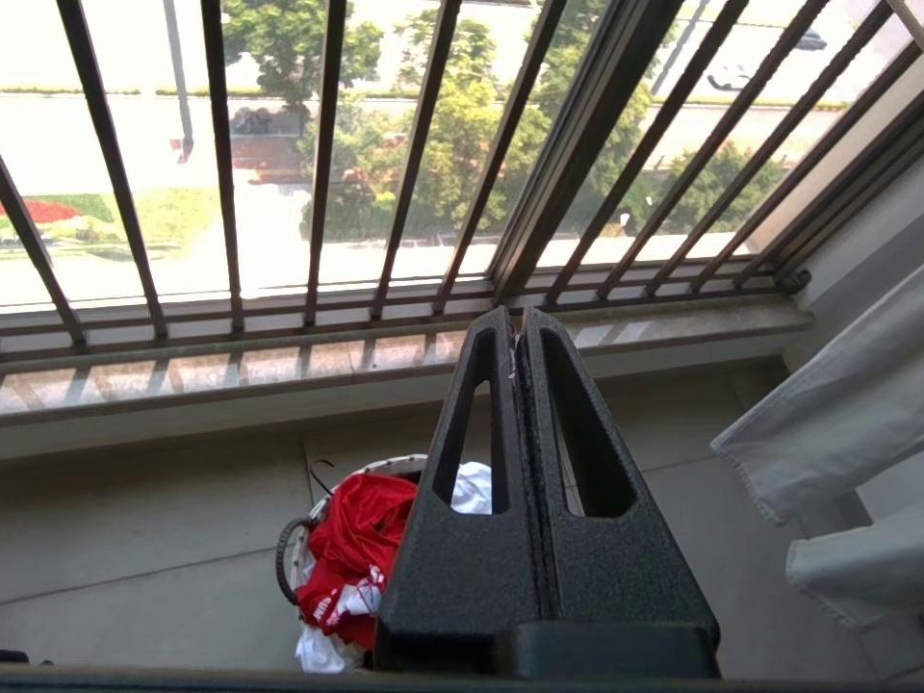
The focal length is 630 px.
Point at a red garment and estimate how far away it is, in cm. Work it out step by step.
Position in the image: (357, 537)
Edges: (328, 633), (373, 475)
Size in the image = √((373 - 328)² + (633 - 475)²) = 164 px
Actual size ≈ 25.9 cm
Distance = focal length × actual size / size in the image = 630 × 25.9 / 164 = 99.5 cm
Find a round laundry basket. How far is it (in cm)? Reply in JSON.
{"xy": [289, 564], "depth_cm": 99.8}
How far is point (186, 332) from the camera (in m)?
1.153
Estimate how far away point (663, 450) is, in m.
1.644
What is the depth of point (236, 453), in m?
1.410
